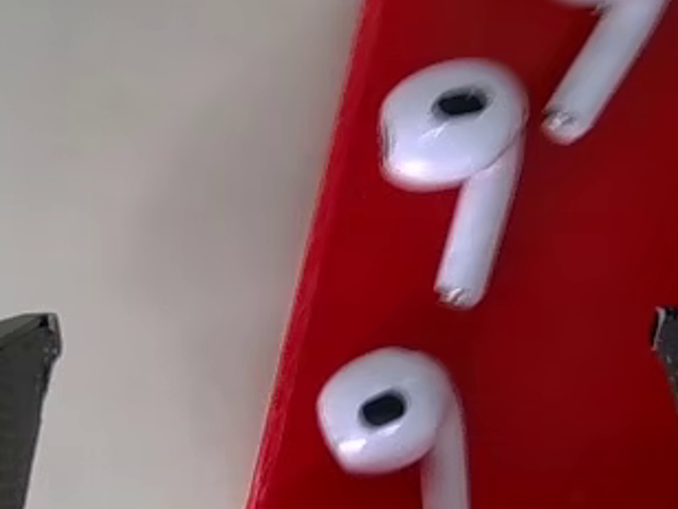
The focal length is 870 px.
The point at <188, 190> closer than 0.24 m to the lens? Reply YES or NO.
YES
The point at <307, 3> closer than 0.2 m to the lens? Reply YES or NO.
YES
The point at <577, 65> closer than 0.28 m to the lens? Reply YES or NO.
YES
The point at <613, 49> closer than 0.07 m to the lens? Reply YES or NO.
NO
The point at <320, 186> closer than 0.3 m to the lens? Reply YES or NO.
YES
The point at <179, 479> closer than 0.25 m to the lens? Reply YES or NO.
YES
